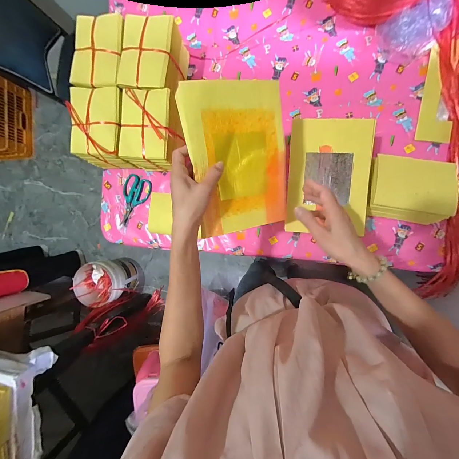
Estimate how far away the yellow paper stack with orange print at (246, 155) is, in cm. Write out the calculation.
Edges: (223, 80), (252, 228)
Actual size ≈ 24.2 cm
Size in the image = sqrt((252 - 223)^2 + (228 - 80)^2) = 151 px
Focal length ≈ 230 px
Distance = focal length * actual size / size in the image = 230 * 24.2 / 151 = 36.9 cm
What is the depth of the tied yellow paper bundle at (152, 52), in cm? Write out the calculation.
Edges: (152, 15), (152, 89)
Actual size ≈ 18.7 cm
Size in the image = 89 - 15 = 74 px
Distance = focal length * actual size / size in the image = 230 * 18.7 / 74 = 58.1 cm
